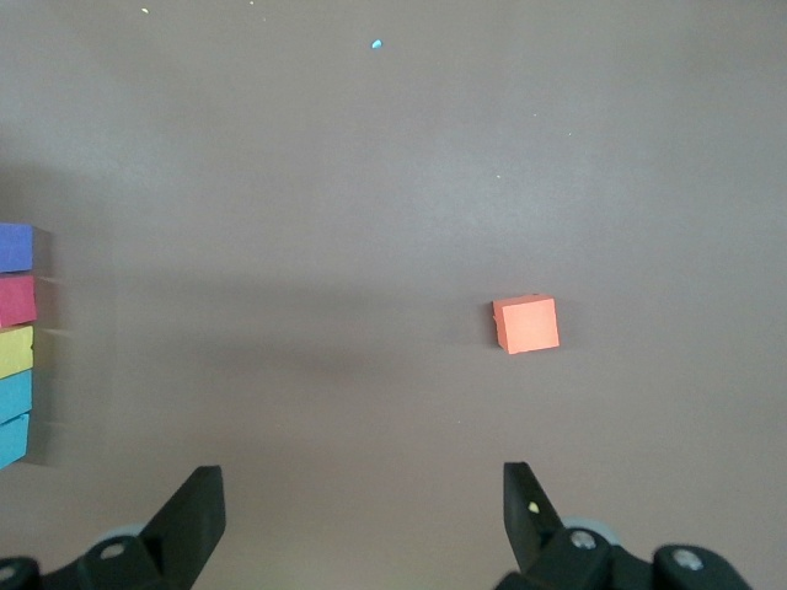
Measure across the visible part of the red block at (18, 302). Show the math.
Real size ≈ 6.1 cm
Opposite edges: (18, 277), (18, 323)
Size in pixels = 323 - 277 = 46 px
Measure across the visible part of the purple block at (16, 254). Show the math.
Real size ≈ 5.9 cm
Opposite edges: (16, 224), (16, 271)
Size in pixels = 271 - 224 = 47 px
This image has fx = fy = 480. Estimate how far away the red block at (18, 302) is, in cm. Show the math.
Distance from the camera = focal length · real size / size in pixels = 480 · 6.1 / 46 = 63.7 cm
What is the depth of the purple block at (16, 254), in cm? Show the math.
Distance from the camera = focal length · real size / size in pixels = 480 · 5.9 / 47 = 60.3 cm
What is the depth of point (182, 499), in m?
0.123
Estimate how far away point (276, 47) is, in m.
0.583
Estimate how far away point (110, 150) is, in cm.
60.5
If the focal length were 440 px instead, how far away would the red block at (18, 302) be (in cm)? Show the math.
Distance from the camera = focal length · real size / size in pixels = 440 · 6.1 / 46 = 58.3 cm
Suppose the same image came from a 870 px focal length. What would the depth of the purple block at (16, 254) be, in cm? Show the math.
Distance from the camera = focal length · real size / size in pixels = 870 · 5.9 / 47 = 109.2 cm
